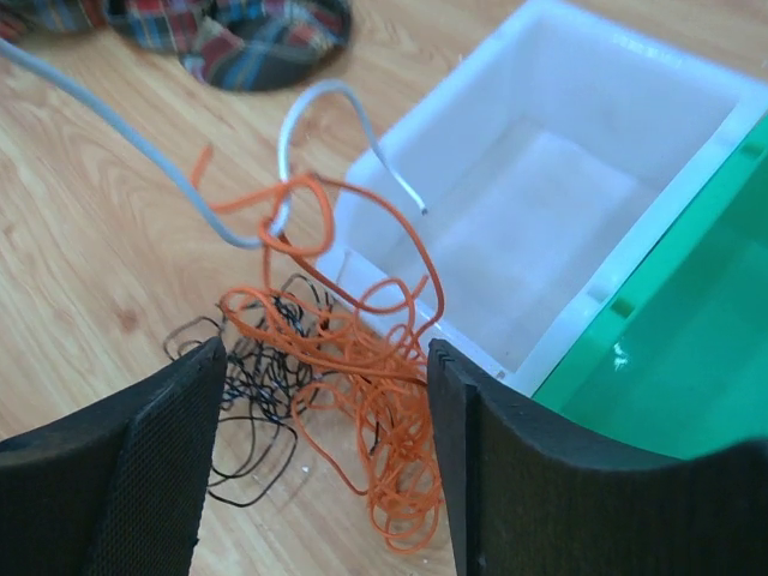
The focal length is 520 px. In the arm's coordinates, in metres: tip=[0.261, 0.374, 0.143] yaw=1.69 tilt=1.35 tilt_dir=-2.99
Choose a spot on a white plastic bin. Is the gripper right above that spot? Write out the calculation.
White plastic bin: at (559, 149)
Spot straight below the gripper: (376, 436)
Error right in the picture ≈ 0.115 m
Error up in the picture ≈ 0.163 m
Picture right, in the arm's axes = (cos(yaw), sin(yaw)) = (cos(1.69), sin(1.69)) = (-0.119, 0.993)
Picture up, in the arm's axes = (-sin(yaw), cos(yaw)) = (-0.993, -0.119)
Move = error right * picture right + error up * picture up = 0.115 * (-0.119, 0.993) + 0.163 * (-0.993, -0.119) = (-0.176, 0.095) m
Goal = tip + move = (0.261, 0.374) + (-0.176, 0.095) = (0.085, 0.469) m
Distance to move = sqrt((-0.176)^2 + 0.095^2) = 0.200 m
Lined up (within 0.02 m)? 0.200 >= 0.02, so no
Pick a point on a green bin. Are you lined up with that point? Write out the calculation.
Green bin: at (711, 363)
Spot straight below the gripper: (376, 436)
Error right in the picture ≈ 0.161 m
Error up in the picture ≈ 0.028 m
Picture right, in the arm's axes = (cos(yaw), sin(yaw)) = (cos(1.69), sin(1.69)) = (-0.119, 0.993)
Picture up, in the arm's axes = (-sin(yaw), cos(yaw)) = (-0.993, -0.119)
Move = error right * picture right + error up * picture up = 0.161 * (-0.119, 0.993) + 0.028 * (-0.993, -0.119) = (-0.047, 0.157) m
Goal = tip + move = (0.261, 0.374) + (-0.047, 0.157) = (0.214, 0.531) m
Distance to move = sqrt((-0.047)^2 + 0.157^2) = 0.164 m
Lined up (within 0.02 m)? 0.164 >= 0.02, so no
